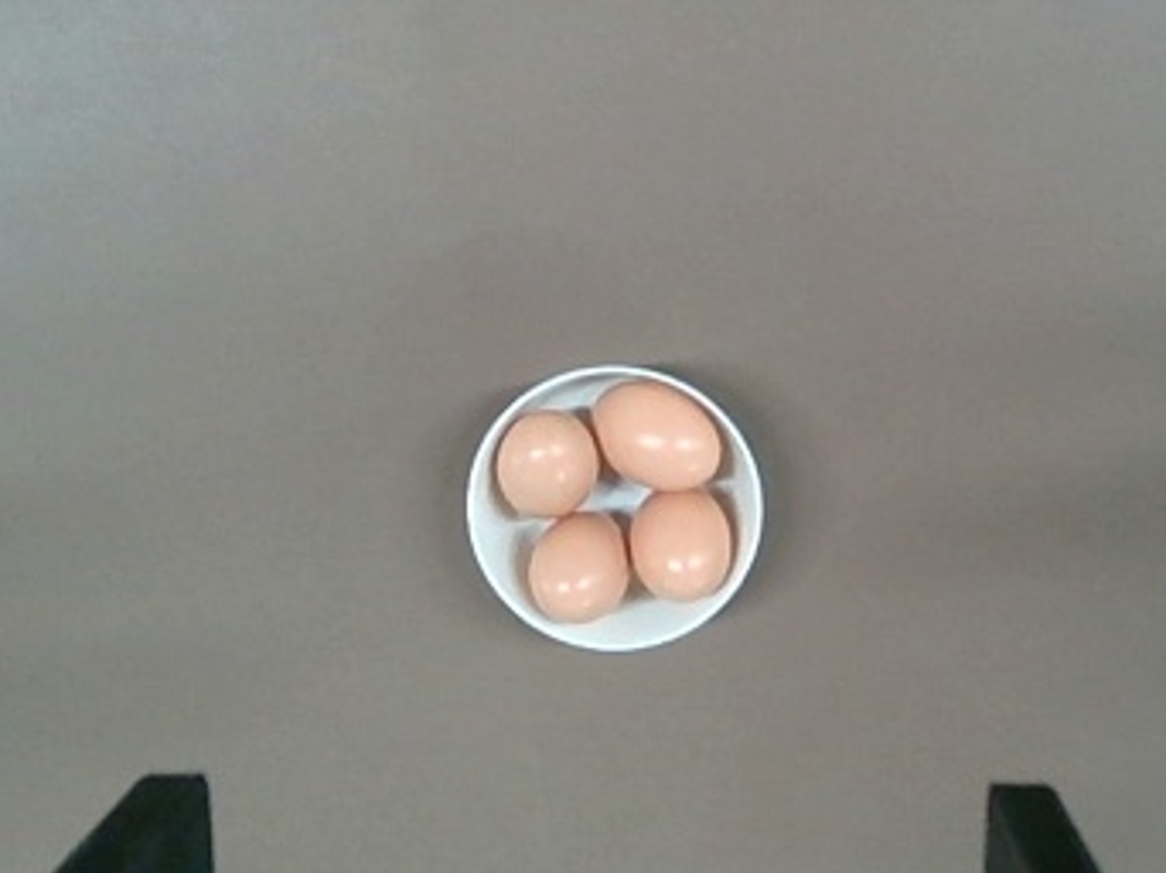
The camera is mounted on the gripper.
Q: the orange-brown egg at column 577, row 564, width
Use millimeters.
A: 38
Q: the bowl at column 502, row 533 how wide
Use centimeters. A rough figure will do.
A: 12
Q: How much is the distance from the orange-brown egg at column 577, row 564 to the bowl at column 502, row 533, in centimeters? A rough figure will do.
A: 4
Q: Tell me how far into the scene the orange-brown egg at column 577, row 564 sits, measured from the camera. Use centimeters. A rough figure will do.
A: 53
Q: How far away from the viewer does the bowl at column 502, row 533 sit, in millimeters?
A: 545
